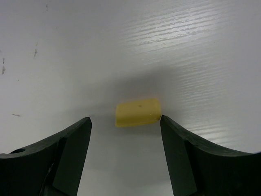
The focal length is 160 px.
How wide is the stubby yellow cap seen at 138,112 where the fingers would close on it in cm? 2.4 cm.
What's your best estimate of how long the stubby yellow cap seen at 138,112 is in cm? 4.3 cm.
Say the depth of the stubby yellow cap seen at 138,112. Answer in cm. 15.3 cm.
